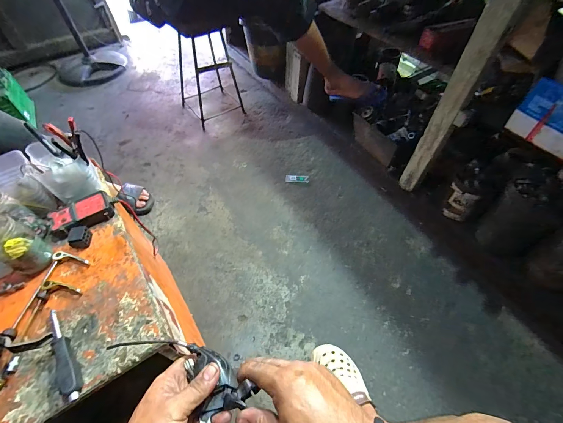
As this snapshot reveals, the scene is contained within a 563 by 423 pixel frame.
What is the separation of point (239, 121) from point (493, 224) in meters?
1.214

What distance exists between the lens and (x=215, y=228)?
1.116 m

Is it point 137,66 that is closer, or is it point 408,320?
point 408,320

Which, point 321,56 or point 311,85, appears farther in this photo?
point 311,85

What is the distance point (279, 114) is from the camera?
5.125 feet

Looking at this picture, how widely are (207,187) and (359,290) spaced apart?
0.752 metres

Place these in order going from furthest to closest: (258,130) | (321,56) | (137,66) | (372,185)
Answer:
(137,66)
(258,130)
(372,185)
(321,56)

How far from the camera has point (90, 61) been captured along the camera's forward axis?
175.9 cm

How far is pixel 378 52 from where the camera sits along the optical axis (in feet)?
5.137

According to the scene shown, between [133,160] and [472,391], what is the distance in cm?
156.8

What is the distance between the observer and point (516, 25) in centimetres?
65.8

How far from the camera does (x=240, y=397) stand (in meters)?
0.344

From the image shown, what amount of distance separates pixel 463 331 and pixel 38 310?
109.0 centimetres

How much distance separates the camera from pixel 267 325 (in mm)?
898

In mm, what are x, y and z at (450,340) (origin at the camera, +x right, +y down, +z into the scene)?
(527, 402, 884)

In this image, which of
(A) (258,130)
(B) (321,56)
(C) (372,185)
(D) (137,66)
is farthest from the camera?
(D) (137,66)

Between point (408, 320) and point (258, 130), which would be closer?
point (408, 320)

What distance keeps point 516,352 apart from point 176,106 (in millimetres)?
1813

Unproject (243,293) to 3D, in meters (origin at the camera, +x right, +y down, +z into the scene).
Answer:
(-0.128, 0.276, 0.956)

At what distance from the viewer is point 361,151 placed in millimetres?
1268

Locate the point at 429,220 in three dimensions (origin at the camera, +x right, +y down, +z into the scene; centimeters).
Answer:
(56.8, 3.4, 108.5)

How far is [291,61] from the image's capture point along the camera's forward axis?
1.363m

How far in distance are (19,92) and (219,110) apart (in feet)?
3.410
